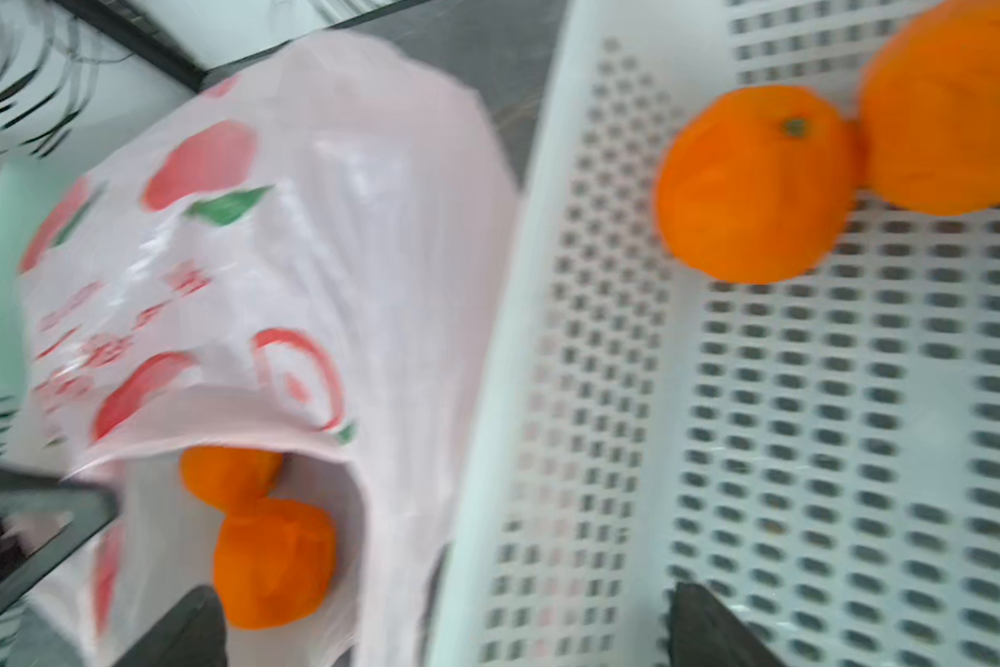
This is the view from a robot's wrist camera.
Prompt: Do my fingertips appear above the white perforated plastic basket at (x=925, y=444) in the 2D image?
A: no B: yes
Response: A

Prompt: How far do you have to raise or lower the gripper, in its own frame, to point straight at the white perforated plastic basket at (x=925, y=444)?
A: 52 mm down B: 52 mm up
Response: A

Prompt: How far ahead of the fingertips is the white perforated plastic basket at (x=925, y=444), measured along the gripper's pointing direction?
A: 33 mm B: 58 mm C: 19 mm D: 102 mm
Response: D

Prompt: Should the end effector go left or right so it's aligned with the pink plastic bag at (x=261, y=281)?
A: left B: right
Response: A

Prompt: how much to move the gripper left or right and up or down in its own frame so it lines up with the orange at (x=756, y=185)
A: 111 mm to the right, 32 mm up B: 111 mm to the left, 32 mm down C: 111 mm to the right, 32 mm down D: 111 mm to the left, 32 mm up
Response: A

